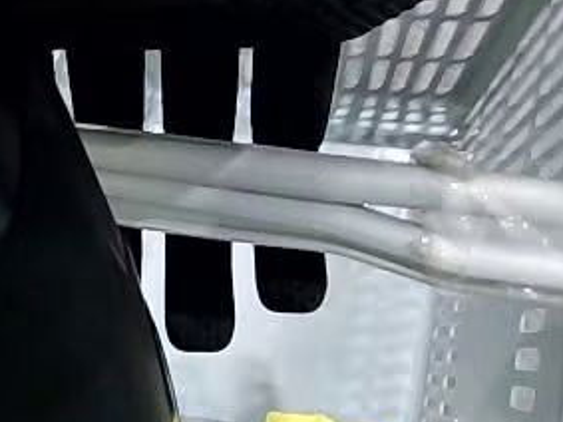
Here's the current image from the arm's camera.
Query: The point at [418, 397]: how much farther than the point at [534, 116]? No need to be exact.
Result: about 11 cm
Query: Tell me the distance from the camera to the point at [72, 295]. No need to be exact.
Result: about 7 cm
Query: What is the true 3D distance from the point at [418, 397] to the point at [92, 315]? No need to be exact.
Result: about 35 cm
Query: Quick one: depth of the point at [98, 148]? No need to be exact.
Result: about 10 cm
